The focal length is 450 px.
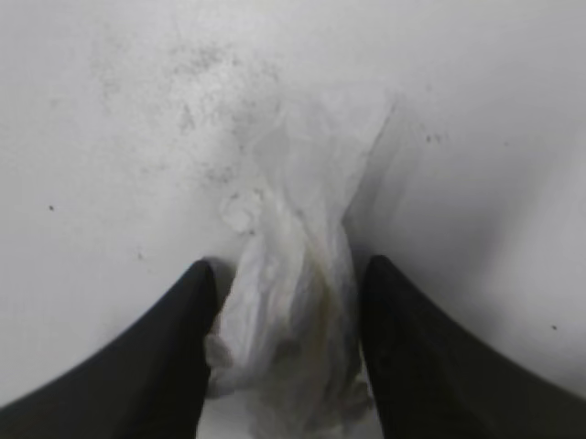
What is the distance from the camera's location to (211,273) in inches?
4.39

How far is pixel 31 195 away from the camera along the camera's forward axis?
0.369ft

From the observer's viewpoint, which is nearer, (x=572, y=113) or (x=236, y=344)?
(x=236, y=344)

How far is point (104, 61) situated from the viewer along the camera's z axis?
10.5 centimetres

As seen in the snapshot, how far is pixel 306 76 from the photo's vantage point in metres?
0.105

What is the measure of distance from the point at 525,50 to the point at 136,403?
0.106 metres

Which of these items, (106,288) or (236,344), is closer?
(236,344)

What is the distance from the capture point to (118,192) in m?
0.112

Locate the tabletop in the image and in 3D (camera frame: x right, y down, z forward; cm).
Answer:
[111, 136], at (-4.4, -1.6, 10.9)

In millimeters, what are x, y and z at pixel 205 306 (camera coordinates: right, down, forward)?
(-20, 24, 102)

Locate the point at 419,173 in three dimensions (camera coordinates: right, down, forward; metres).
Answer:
(0.031, -0.007, 0.111)

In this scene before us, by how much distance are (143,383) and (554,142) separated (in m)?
0.103

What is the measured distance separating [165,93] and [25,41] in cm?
3.3

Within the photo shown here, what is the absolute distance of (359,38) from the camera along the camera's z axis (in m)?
0.104

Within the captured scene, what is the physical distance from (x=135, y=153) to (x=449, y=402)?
8.6 centimetres

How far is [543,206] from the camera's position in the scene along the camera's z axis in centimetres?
11.2

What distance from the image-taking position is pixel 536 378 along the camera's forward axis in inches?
2.72
